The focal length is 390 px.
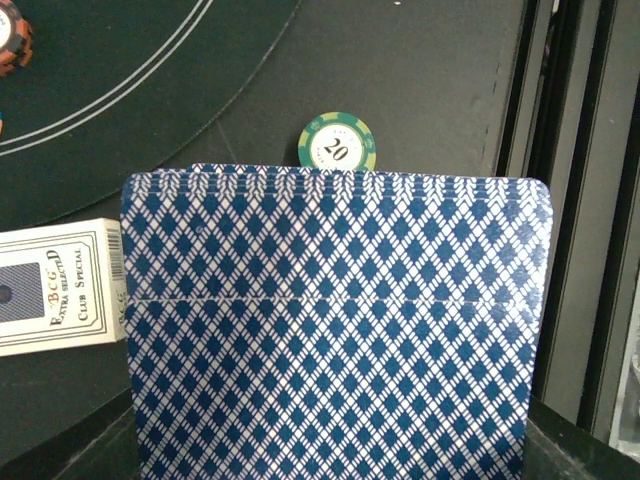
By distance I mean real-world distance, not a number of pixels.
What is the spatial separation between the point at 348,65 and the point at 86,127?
15.4cm

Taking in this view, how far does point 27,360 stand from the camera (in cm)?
21.9

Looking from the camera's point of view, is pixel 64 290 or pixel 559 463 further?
pixel 64 290

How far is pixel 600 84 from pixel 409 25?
4.50 inches

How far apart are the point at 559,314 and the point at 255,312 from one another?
0.689ft

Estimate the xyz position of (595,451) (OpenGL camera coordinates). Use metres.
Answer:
(0.043, -0.032, -0.060)

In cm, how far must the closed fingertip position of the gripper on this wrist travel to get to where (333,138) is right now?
13.8

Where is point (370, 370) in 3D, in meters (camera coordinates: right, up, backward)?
(0.009, -0.022, -0.068)

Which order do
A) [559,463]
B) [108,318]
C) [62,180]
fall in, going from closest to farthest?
[559,463] → [108,318] → [62,180]

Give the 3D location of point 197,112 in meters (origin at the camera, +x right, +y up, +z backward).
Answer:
(-0.070, 0.074, -0.222)

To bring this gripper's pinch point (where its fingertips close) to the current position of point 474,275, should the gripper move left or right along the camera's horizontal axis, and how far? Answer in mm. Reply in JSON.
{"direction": "right", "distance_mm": 25}

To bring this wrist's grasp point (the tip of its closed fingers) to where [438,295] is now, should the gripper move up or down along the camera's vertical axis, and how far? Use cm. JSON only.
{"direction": "up", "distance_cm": 2.4}

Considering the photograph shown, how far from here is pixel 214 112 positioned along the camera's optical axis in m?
0.222

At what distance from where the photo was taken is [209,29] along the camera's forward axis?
22.4 cm

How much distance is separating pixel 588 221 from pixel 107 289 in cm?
26.5

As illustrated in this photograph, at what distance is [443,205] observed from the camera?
0.064 m

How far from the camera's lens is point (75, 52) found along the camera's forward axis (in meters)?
0.225

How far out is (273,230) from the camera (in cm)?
6.4

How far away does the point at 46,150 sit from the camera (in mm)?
222

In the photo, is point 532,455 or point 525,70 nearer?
point 532,455

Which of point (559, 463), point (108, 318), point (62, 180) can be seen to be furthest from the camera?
point (62, 180)

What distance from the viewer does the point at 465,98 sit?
0.734ft

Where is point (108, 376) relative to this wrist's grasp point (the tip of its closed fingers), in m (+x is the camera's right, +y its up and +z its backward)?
(-0.120, -0.042, -0.123)

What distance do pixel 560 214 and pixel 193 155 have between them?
212 mm

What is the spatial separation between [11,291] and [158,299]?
19.0 centimetres

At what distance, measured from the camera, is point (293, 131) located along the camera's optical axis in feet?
0.733

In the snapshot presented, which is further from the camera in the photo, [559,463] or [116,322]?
[116,322]
